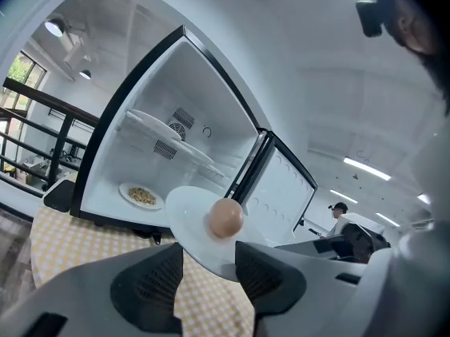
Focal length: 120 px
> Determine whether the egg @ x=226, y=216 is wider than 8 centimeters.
no
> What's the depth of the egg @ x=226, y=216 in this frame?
11.8 centimeters
